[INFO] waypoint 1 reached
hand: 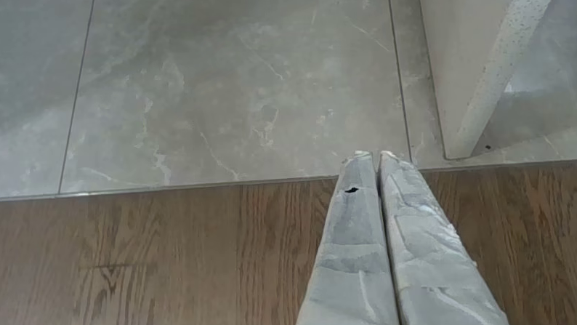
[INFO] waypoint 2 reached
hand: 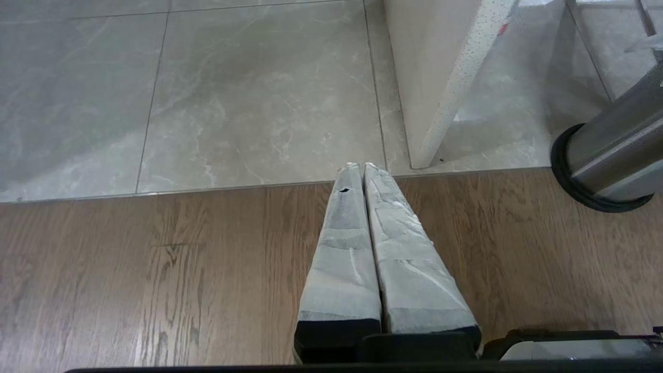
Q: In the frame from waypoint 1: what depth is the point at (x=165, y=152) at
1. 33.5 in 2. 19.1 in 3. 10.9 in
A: 1
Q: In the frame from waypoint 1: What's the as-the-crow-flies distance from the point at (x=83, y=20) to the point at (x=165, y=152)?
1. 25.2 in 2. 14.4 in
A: 2
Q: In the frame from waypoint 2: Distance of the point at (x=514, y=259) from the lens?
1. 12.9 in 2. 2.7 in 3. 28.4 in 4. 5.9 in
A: 3
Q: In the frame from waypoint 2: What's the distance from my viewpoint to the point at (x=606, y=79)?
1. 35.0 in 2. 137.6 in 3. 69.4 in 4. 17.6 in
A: 1
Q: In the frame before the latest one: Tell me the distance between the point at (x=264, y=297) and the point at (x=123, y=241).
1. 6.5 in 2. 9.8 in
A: 2
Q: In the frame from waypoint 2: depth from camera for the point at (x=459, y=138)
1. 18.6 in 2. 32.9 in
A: 2
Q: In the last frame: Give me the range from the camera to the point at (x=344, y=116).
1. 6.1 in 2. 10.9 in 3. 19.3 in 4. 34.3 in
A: 4
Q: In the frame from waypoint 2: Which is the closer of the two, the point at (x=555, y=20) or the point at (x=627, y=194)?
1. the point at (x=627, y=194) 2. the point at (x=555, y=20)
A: 1
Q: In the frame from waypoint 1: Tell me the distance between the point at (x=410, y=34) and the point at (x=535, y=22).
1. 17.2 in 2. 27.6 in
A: 1
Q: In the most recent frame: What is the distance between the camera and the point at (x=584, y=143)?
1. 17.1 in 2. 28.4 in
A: 2
